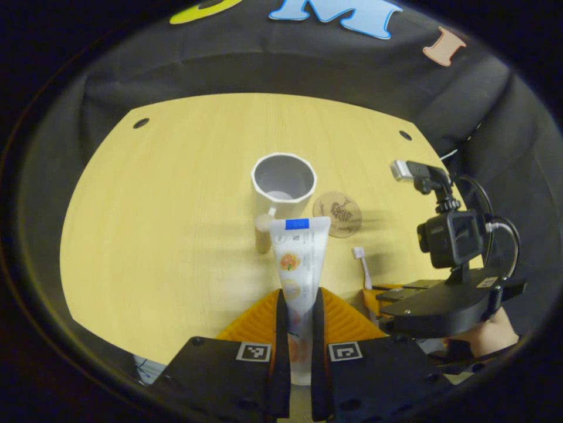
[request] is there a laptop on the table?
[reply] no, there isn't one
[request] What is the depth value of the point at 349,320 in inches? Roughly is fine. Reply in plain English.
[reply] Looking through the camera, the point at 349,320 is about 3 inches away.
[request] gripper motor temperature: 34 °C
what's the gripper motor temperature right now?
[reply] the gripper motor is at 34 °c.
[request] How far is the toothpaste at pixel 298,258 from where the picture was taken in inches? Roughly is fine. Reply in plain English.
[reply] The camera sees the toothpaste at pixel 298,258 at a depth of 4 inches.
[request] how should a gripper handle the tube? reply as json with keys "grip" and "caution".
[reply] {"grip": "hold it gently across its sides", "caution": "don't squeeze hard or the contents may come out"}
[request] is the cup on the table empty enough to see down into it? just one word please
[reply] yes
